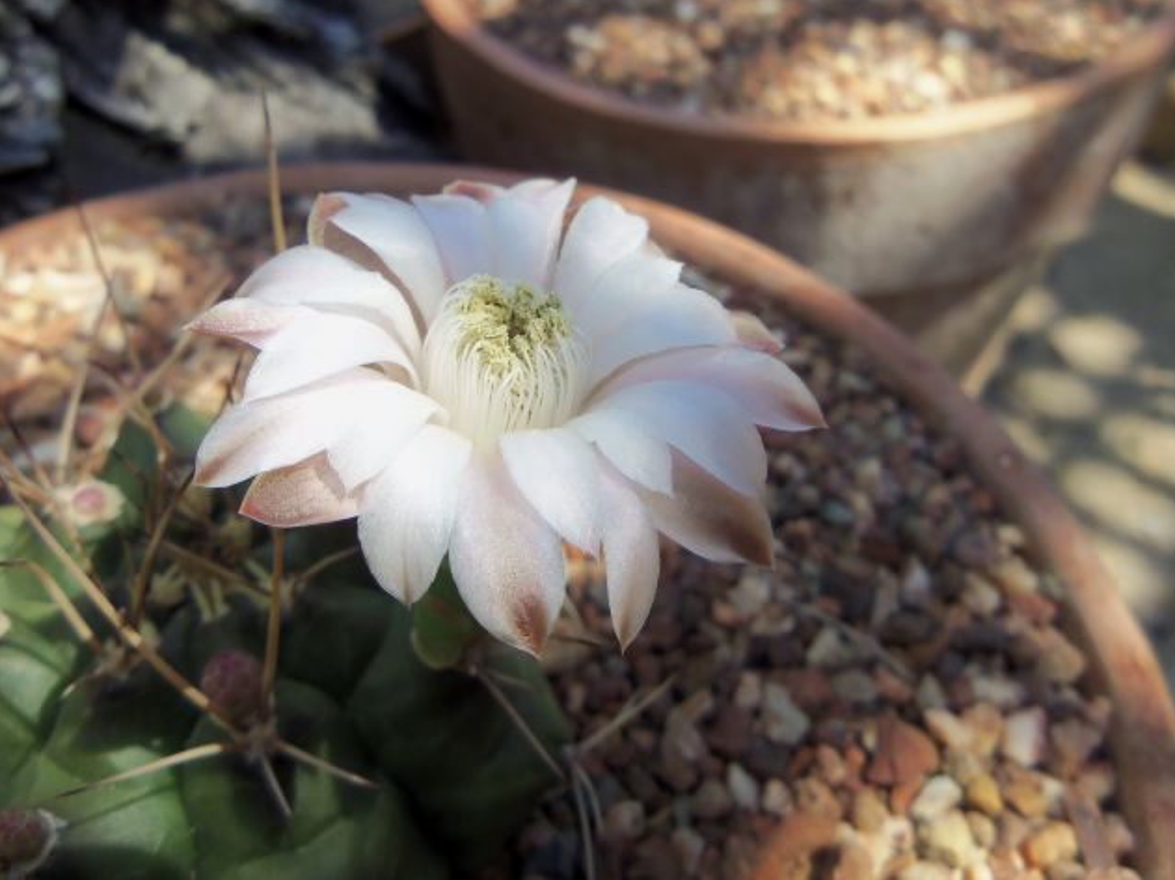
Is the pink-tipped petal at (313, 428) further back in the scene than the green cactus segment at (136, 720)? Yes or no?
no
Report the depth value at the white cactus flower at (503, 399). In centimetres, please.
17.3cm or so.
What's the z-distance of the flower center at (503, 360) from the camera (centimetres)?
The depth is 17.1cm.
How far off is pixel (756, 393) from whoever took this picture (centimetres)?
Looks like 17.5cm.
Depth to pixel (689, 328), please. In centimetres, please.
About 17.9cm from the camera.
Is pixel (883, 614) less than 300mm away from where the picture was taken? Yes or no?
yes
